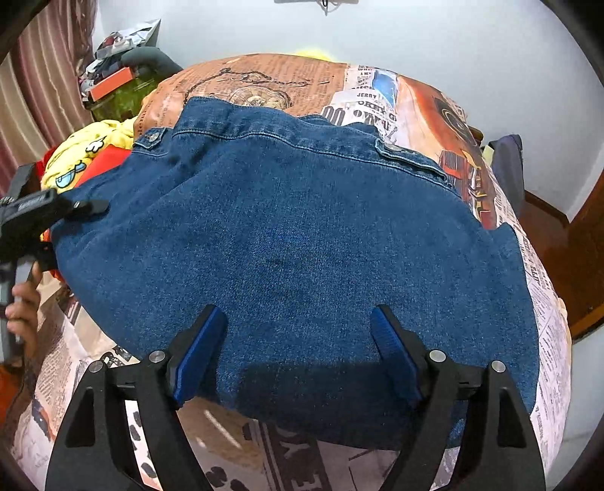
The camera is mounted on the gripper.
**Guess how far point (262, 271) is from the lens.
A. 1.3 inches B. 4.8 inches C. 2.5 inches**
B

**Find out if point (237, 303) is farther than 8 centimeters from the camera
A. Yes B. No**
A

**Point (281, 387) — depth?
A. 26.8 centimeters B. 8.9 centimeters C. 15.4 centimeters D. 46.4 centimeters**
B

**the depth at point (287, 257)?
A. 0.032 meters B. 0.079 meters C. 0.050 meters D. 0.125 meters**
D

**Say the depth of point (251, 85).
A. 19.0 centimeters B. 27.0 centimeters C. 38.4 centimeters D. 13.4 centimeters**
C

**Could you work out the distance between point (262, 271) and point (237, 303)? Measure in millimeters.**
21 millimeters

